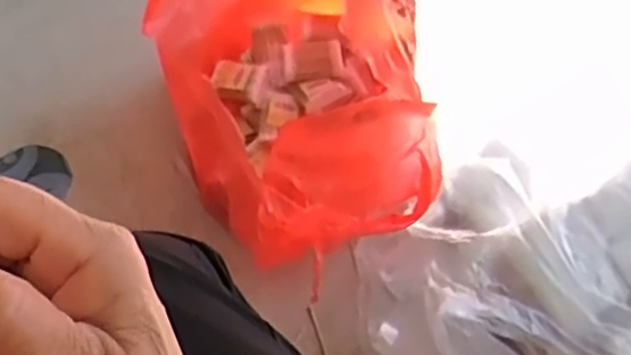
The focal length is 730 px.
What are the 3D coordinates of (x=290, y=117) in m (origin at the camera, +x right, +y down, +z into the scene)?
(-0.036, -0.077, 0.970)

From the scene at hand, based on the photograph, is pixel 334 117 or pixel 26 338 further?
pixel 334 117

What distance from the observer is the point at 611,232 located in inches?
31.29

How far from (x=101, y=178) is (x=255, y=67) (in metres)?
0.25

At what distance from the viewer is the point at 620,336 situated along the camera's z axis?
2.378ft

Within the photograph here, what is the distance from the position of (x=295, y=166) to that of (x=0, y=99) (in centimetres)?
41.0

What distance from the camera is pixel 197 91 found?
90.3 centimetres

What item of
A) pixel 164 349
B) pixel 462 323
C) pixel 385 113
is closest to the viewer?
pixel 164 349

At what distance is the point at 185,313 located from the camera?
49.3 centimetres

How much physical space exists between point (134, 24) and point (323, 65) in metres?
0.27

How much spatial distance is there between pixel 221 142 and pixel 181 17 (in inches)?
6.70

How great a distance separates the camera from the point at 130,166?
966mm

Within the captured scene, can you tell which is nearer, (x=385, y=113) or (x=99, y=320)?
(x=99, y=320)

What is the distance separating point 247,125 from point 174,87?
0.11 metres

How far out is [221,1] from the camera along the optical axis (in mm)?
991

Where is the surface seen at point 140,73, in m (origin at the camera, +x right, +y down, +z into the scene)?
(-0.244, -0.145, 1.002)

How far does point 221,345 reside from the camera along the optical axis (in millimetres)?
469

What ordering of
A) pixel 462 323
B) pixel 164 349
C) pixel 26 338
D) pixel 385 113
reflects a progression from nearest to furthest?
pixel 26 338 < pixel 164 349 < pixel 462 323 < pixel 385 113

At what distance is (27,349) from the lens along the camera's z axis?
18.8cm

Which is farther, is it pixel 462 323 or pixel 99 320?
pixel 462 323

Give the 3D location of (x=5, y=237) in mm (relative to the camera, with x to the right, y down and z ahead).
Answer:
(-95, 18, 210)

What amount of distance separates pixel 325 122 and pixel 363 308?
240mm

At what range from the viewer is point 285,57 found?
3.246ft
